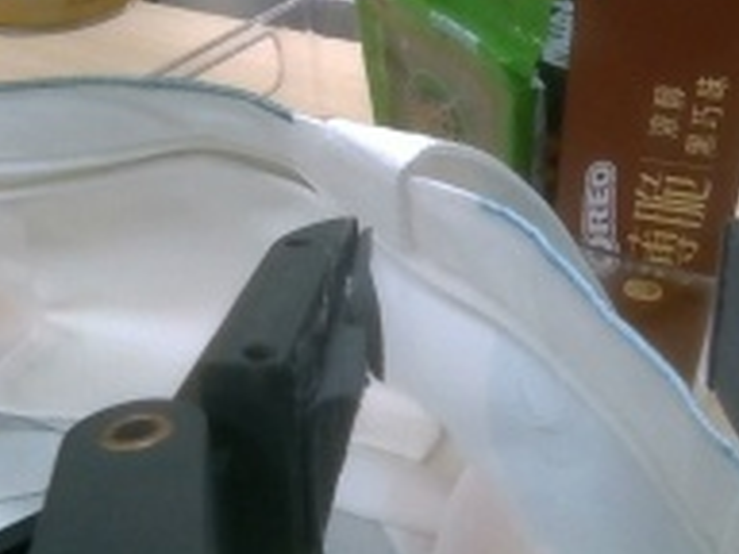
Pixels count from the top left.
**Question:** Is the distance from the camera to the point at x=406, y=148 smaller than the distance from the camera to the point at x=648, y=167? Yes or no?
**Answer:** Yes

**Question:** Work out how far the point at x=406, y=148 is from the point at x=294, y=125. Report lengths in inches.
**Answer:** 1.2

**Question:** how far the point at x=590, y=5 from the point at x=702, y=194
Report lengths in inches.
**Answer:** 2.5

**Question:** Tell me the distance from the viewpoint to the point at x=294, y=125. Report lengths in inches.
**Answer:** 7.1

